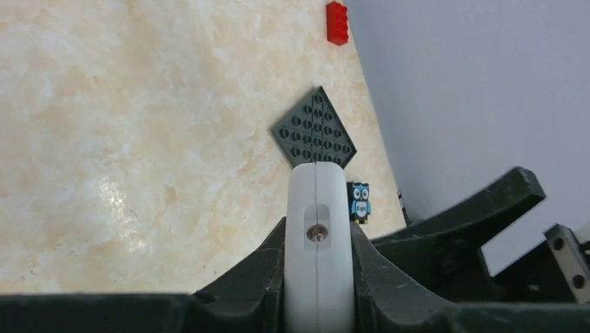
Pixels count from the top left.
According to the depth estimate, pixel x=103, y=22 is 39.1cm from the camera.
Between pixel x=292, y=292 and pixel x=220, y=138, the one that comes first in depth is pixel x=292, y=292.
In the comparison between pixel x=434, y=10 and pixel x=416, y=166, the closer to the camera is pixel x=434, y=10.
